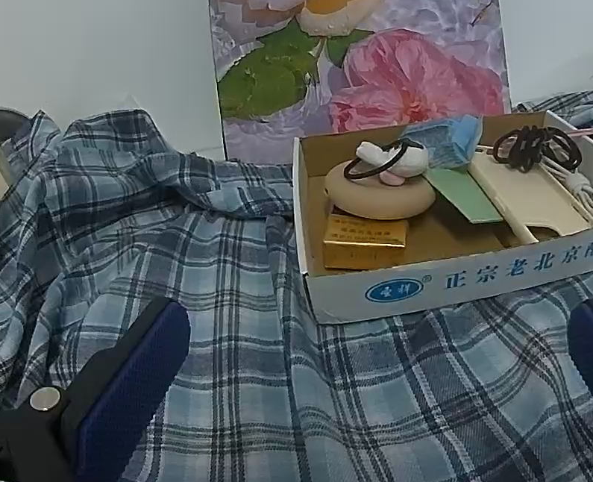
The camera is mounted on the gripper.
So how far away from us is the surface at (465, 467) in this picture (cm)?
About 17.3cm.

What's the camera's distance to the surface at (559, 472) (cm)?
About 15.2cm.

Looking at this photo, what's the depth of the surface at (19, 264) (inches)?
About 11.6in.

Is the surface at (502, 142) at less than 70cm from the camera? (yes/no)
Yes.

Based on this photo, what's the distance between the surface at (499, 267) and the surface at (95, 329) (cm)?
About 24.4cm.

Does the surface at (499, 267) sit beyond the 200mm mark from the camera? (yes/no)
Yes.

